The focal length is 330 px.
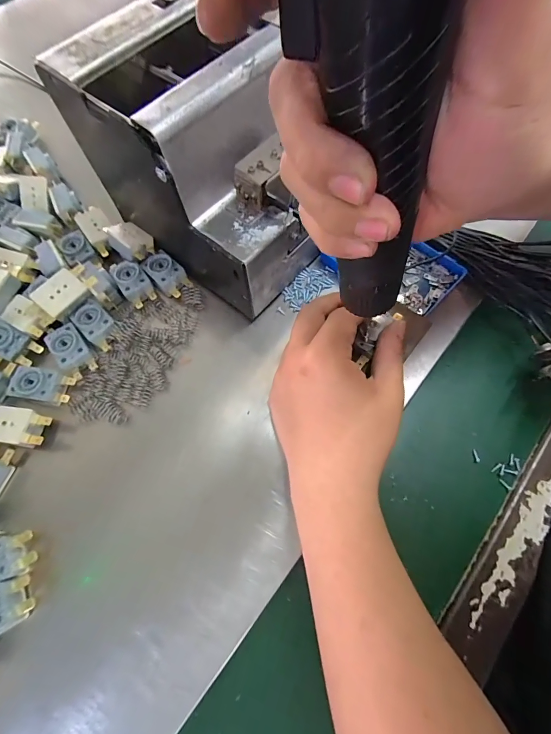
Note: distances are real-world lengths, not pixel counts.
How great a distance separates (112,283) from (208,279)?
3.35 inches

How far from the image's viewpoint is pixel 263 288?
0.896 feet

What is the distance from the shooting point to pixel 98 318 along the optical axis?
28.9 centimetres

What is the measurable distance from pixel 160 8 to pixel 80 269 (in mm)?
197

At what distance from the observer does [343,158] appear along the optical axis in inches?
4.08

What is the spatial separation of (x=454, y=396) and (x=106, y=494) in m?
0.45

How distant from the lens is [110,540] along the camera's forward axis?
0.42 meters

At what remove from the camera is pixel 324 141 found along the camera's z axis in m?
0.10

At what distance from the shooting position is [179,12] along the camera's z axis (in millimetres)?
231

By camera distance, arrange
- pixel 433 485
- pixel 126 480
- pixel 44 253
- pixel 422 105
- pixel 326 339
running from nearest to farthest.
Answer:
pixel 422 105
pixel 326 339
pixel 433 485
pixel 44 253
pixel 126 480

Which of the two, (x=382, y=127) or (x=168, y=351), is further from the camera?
(x=168, y=351)

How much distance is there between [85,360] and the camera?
0.28 metres

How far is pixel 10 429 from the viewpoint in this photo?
25.1 centimetres

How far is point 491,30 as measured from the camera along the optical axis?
0.277 ft

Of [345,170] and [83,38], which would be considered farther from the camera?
[83,38]

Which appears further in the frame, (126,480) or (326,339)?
(126,480)

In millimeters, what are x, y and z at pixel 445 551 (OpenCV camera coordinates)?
(127, 139, 250)

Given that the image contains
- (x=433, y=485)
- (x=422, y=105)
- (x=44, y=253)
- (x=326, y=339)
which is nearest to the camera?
(x=422, y=105)

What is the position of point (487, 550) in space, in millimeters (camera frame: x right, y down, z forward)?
(156, 135, 246)

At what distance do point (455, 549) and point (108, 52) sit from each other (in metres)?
0.42

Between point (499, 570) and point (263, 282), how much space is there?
27.5 cm

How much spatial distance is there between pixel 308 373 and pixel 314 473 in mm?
60

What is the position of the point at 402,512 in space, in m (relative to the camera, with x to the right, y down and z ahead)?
(0.098, 0.112, 0.257)
